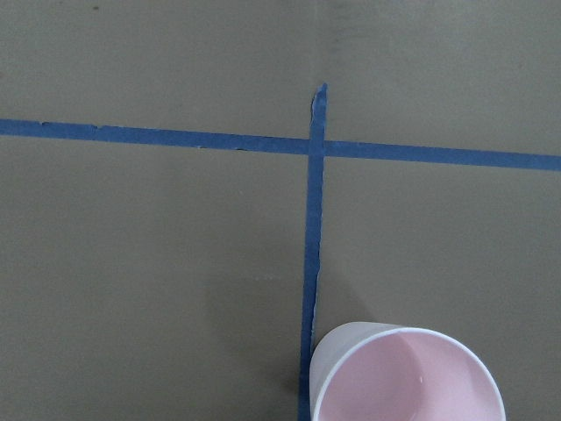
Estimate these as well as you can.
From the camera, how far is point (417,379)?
From the viewpoint of this photo, point (417,379) is 23.1 cm away.

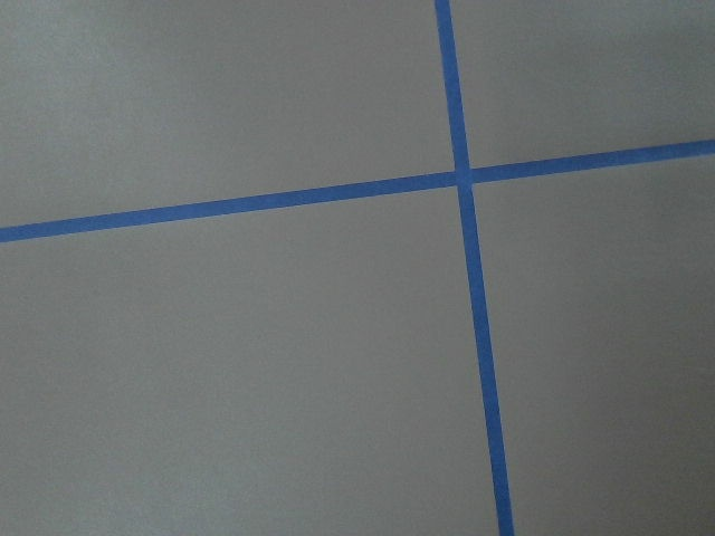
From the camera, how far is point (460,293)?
From the viewpoint of this photo, point (460,293) is 35.1 cm away.

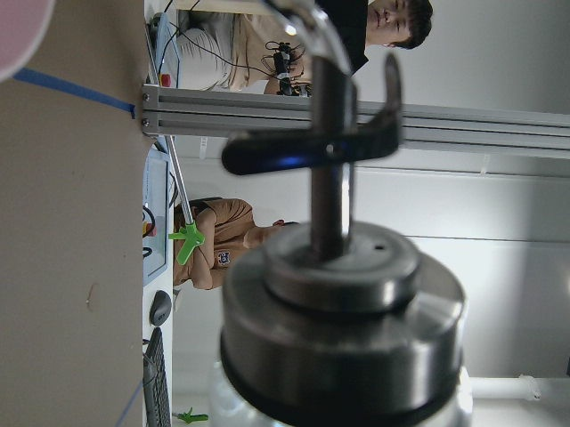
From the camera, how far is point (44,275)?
From the viewpoint of this photo, point (44,275) is 32.8 cm away.

